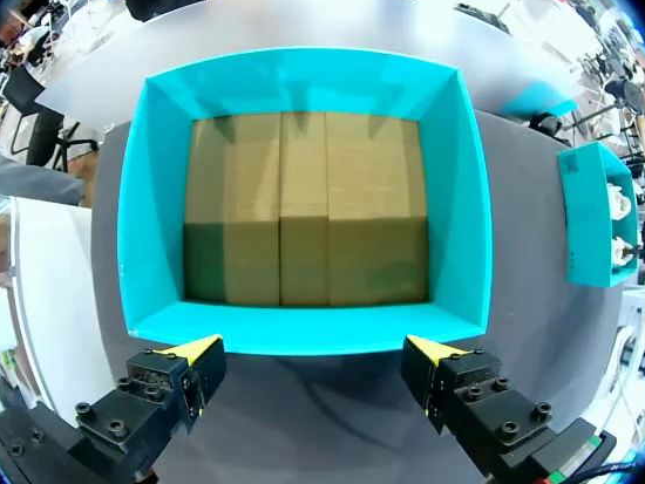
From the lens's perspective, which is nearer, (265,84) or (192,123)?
(265,84)

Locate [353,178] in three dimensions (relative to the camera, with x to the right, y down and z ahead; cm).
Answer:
(4.3, -8.7, 33.4)

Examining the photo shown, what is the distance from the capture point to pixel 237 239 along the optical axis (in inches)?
12.85

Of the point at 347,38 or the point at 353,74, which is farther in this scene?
the point at 347,38

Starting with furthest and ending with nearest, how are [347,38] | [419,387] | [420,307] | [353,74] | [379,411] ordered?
[347,38]
[379,411]
[420,307]
[353,74]
[419,387]

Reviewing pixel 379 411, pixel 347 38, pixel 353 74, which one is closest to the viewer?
pixel 353 74

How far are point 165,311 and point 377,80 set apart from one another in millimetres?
386

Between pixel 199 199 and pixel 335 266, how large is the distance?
0.217m

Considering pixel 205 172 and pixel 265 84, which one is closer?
pixel 265 84

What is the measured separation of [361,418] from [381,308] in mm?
209

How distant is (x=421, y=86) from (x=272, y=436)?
58.0 cm

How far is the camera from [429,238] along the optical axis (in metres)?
0.333

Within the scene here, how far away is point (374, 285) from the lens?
332 mm

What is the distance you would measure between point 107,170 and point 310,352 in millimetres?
474

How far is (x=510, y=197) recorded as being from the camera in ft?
1.154

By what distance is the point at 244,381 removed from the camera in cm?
32.9

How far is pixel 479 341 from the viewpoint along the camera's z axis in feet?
1.136

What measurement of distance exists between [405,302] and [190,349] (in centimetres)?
30.6

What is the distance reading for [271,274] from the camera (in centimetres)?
32.7

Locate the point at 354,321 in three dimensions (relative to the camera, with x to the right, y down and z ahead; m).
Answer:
(0.036, 0.089, 0.265)

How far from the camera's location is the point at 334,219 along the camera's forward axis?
33.2 centimetres

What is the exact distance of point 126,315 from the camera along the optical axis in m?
0.187

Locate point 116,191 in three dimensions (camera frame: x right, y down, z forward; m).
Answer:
(-0.365, -0.092, 0.323)
